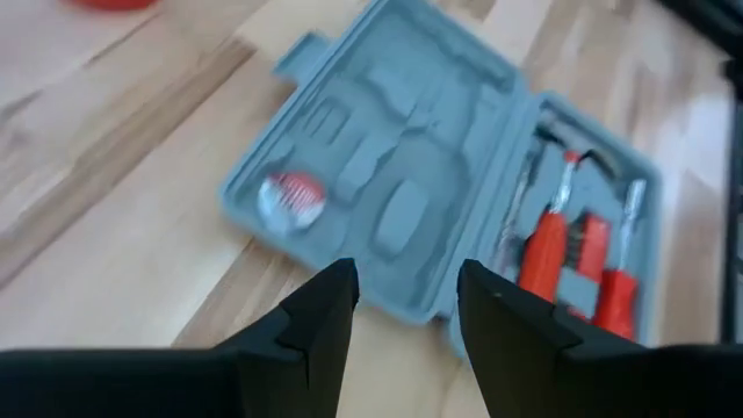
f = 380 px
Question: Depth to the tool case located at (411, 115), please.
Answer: 24.2 centimeters.

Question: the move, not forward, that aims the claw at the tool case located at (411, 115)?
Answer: Right by 1.3 centimeters, up by 3.1 centimeters.

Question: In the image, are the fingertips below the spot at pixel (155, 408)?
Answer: No.

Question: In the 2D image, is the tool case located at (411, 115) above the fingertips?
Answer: Yes.

